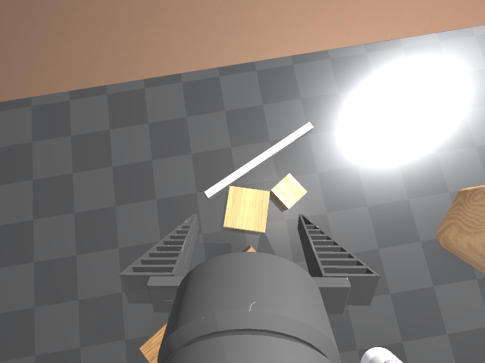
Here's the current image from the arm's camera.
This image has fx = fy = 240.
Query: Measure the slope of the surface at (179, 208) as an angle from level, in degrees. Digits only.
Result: 0
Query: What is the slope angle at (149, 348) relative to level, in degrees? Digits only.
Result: 0
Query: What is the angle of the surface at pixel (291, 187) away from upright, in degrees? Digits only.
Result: 90
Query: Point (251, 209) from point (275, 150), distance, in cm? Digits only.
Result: 9.3
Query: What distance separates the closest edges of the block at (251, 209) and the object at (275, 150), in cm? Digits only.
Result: 0.7
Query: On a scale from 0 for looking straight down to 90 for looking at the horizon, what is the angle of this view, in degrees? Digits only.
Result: 10
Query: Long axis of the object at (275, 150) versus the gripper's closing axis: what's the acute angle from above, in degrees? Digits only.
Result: 34
